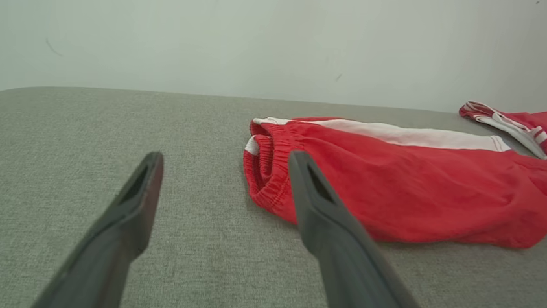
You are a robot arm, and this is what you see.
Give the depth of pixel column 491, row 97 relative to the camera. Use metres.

around 0.714 metres

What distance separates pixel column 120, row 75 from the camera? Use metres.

around 0.532 metres

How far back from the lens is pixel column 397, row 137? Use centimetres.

around 33.9 centimetres

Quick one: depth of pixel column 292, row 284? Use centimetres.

around 20.5 centimetres

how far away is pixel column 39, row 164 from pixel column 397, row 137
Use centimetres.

around 33.7 centimetres

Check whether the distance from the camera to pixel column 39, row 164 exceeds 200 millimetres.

yes

